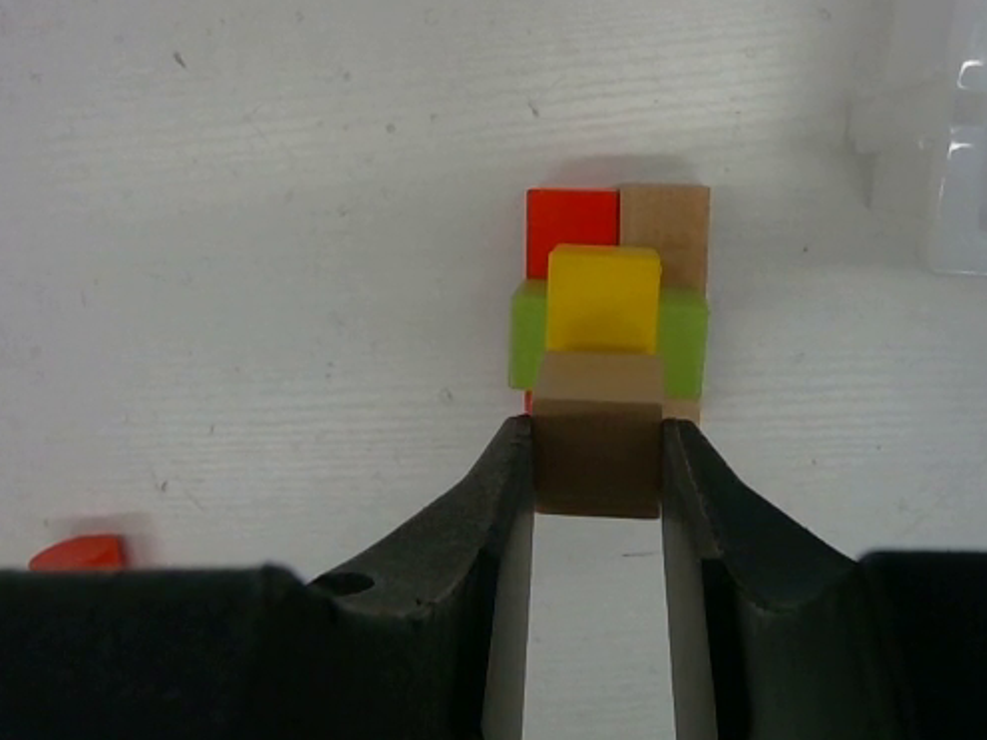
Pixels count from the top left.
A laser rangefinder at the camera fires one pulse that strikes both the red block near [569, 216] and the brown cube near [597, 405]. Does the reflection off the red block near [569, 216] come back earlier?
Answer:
no
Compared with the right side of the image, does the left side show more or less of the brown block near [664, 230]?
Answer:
less
